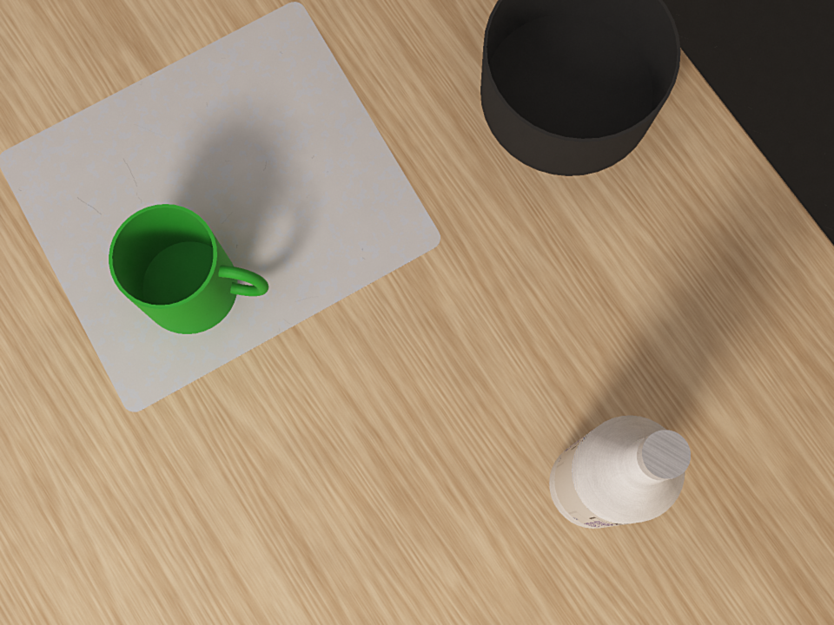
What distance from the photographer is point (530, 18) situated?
1.067m

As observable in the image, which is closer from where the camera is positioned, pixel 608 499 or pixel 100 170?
pixel 608 499

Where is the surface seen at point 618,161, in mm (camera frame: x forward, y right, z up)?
(1044, 187, 141)

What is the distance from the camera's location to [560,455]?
0.971 metres

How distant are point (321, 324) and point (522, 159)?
24.0cm

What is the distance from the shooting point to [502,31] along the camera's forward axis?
1.045 metres

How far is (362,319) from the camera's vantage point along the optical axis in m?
1.016

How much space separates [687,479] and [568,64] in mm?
400

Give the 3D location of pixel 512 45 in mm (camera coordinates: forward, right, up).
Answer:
(1067, 91, 254)

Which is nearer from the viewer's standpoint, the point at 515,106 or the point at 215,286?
the point at 215,286

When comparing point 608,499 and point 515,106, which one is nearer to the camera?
point 608,499

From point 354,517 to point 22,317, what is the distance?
352mm

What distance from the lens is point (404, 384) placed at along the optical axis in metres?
1.003

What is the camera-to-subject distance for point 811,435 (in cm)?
99.3

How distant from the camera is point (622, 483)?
0.759 meters

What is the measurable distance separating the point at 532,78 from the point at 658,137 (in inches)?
5.13

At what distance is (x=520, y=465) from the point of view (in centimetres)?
98.8
